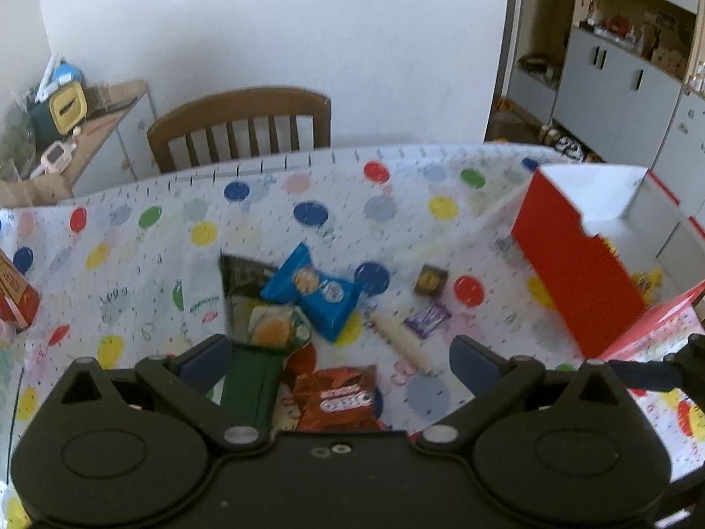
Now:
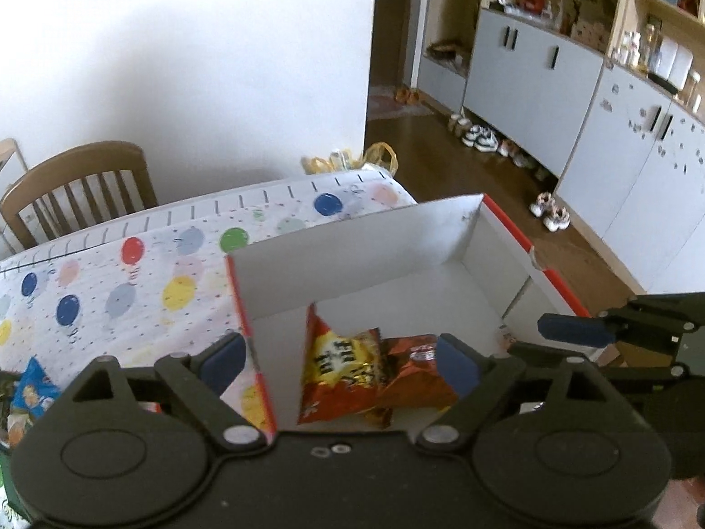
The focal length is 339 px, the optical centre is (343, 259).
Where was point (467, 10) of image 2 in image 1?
[555, 27]
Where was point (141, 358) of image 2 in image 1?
[427, 254]
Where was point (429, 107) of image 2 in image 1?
[518, 116]
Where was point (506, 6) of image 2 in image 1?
[595, 27]
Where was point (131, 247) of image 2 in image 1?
[373, 169]
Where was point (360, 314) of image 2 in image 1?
hidden
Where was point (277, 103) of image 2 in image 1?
[419, 89]
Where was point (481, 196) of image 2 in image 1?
[646, 170]
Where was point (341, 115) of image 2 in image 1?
[470, 110]
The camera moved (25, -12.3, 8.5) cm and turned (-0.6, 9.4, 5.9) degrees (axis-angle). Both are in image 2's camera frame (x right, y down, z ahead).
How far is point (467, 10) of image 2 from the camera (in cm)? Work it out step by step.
Match in image 1: (555, 27)
Lens distortion: too large to triangulate
Depth by eye ≈ 205.7 cm
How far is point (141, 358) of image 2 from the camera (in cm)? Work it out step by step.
Match in image 1: (427, 254)
Lens distortion: too large to triangulate
Depth by eye ≈ 30.8 cm
